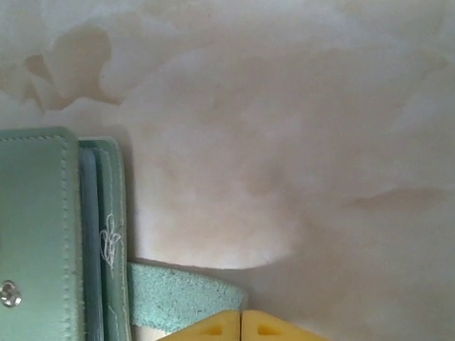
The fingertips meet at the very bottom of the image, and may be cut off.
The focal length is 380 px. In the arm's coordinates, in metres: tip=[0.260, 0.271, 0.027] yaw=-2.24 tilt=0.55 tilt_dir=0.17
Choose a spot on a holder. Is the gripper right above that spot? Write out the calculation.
Holder: at (12, 243)
Spot straight below the gripper: (267, 304)
Error right in the picture ≈ -0.076 m
Error up in the picture ≈ 0.016 m
Picture right, in the arm's axes = (cos(yaw), sin(yaw)) = (cos(-2.24), sin(-2.24)) = (-0.620, -0.784)
Picture up, in the arm's axes = (-sin(yaw), cos(yaw)) = (0.784, -0.620)
Move = error right × picture right + error up × picture up = -0.076 × (-0.620, -0.784) + 0.016 × (0.784, -0.620) = (0.060, 0.050) m
New position = tip + move = (0.260, 0.271) + (0.060, 0.050) = (0.320, 0.321) m
Length of the move = √(0.060² + 0.050²) = 0.078 m
Lined up (within 0.02 m)? 0.078 ≥ 0.02, so no
